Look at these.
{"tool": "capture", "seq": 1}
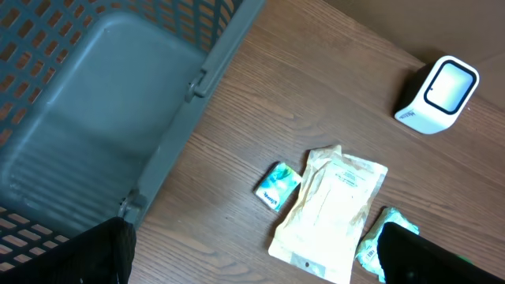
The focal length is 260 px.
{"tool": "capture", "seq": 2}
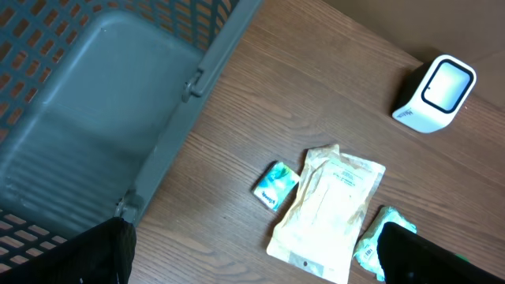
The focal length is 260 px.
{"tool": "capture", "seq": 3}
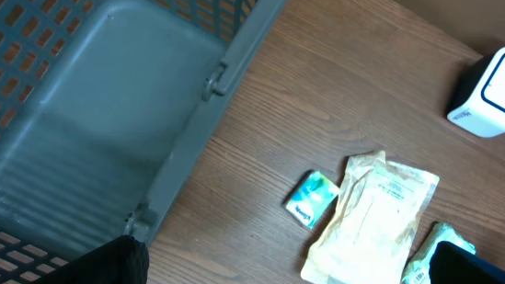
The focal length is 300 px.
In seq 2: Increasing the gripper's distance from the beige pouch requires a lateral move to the left.
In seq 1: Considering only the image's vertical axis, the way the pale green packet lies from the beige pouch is up.
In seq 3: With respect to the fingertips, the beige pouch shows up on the right side of the frame.
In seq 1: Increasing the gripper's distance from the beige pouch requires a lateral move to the left.
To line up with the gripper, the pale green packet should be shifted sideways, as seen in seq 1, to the left.
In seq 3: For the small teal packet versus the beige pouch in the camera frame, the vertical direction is up.
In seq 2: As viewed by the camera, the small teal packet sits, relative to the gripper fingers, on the right.
